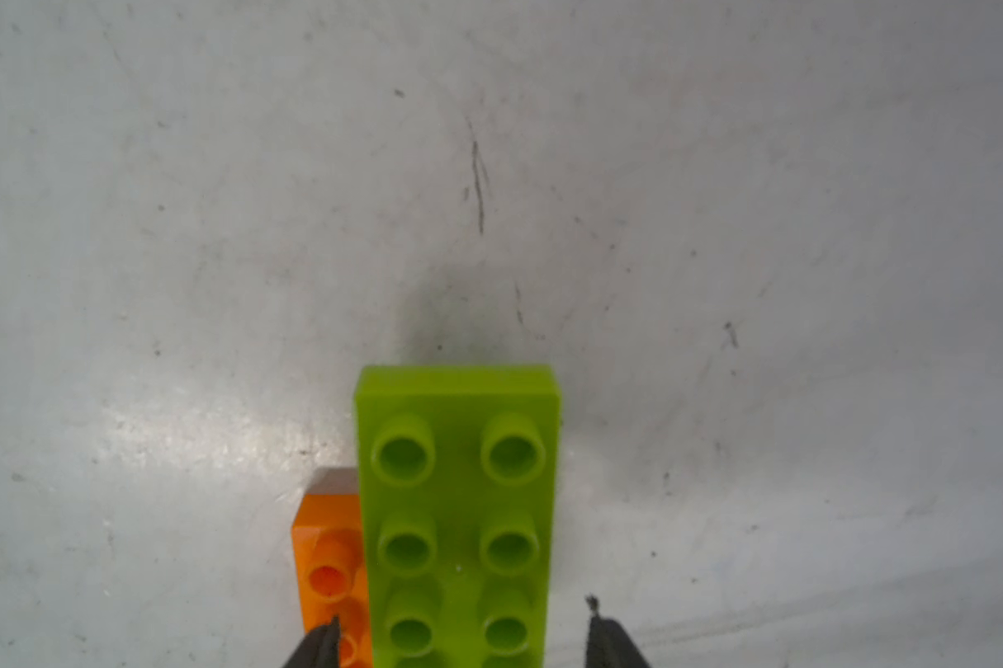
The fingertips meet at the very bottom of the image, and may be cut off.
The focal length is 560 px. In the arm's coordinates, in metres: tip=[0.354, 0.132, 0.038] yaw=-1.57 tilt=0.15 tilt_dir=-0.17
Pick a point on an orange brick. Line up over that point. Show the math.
Orange brick: pixel (328, 573)
Where the gripper would land: (471, 639)
Gap right in the image ≈ -0.027 m
Gap up in the image ≈ 0.005 m
Image right, in the arm's axes = (cos(yaw), sin(yaw)) = (cos(-1.57), sin(-1.57)) = (0.001, -1.000)
Image up, in the arm's axes = (-sin(yaw), cos(yaw)) = (1.000, 0.001)
Move = gap right · image right + gap up · image up = -0.027 · (0.001, -1.000) + 0.005 · (1.000, 0.001) = (0.005, 0.027) m
Target = tip + move = (0.354, 0.132) + (0.005, 0.027) = (0.359, 0.159) m
Length of the move = √(0.005² + 0.027²) = 0.027 m
Lined up before the move (within 0.02 m)? 0.027 ≥ 0.02, so no
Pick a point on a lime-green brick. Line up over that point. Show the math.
Lime-green brick: pixel (457, 531)
Where the gripper would land: (471, 639)
Gap right in the image ≈ -0.002 m
Gap up in the image ≈ 0.021 m
Image right, in the arm's axes = (cos(yaw), sin(yaw)) = (cos(-1.57), sin(-1.57)) = (0.001, -1.000)
Image up, in the arm's axes = (-sin(yaw), cos(yaw)) = (1.000, 0.001)
Move = gap right · image right + gap up · image up = -0.002 · (0.001, -1.000) + 0.021 · (1.000, 0.001) = (0.021, 0.002) m
Target = tip + move = (0.354, 0.132) + (0.021, 0.002) = (0.375, 0.134) m
Length of the move = √(0.021² + 0.002²) = 0.021 m
Lined up before the move (within 0.02 m)? 0.021 ≥ 0.02, so no
